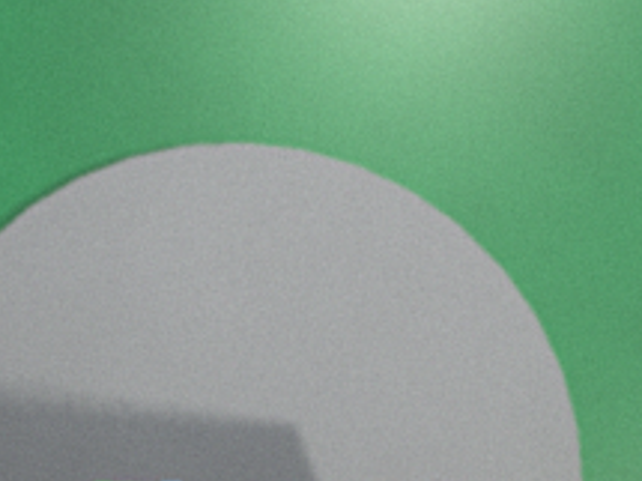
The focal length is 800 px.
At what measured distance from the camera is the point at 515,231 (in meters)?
0.121

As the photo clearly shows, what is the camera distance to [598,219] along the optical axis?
12.1 cm

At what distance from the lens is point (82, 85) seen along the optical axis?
127 mm

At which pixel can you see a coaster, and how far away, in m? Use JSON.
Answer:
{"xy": [246, 395], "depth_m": 0.108}

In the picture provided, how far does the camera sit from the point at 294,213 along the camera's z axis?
11.7 centimetres

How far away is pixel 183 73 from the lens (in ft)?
0.420

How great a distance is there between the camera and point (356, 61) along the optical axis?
12.9cm

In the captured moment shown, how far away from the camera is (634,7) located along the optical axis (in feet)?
0.441
